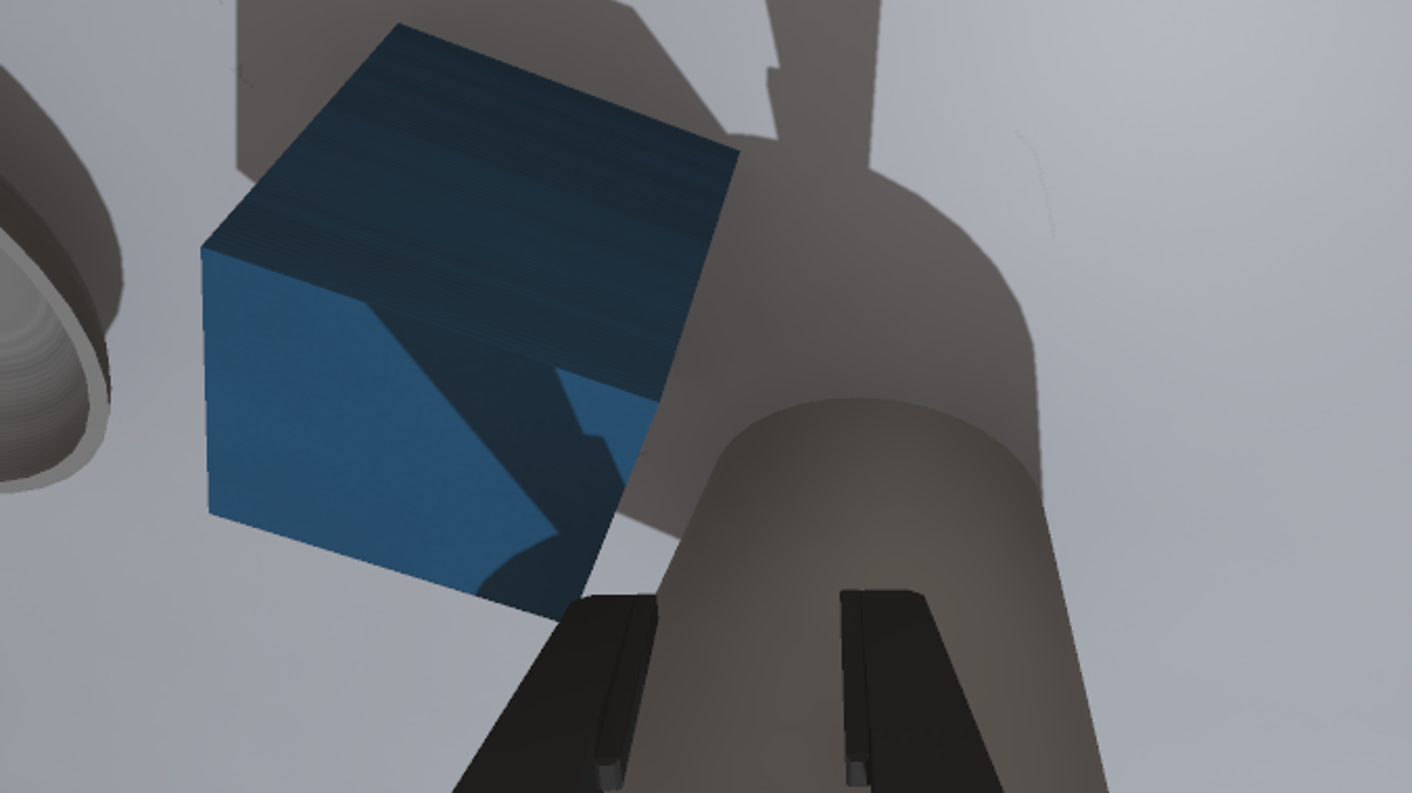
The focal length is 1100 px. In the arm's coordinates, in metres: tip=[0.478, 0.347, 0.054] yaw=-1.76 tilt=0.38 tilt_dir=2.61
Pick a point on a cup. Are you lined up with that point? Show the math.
Cup: pixel (857, 529)
Going straight down, the gripper lands at: (806, 315)
Offset right in the picture ≈ 0.011 m
Offset up in the picture ≈ -0.013 m
Picture right, in the arm's axes = (cos(yaw), sin(yaw)) = (cos(-1.76), sin(-1.76)) = (-0.188, -0.982)
Picture up, in the arm's axes = (-sin(yaw), cos(yaw)) = (0.982, -0.188)
Move = offset right · picture right + offset up · picture up = 0.011 · (-0.188, -0.982) + (-0.013) · (0.982, -0.188) = (-0.015, -0.008) m
Target = tip + move = (0.478, 0.347) + (-0.015, -0.008) = (0.463, 0.339) m
Distance to move = √((-0.015)² + (-0.008)²) = 0.017 m
Lined up (within 0.02 m)? 0.017 < 0.02, so yes
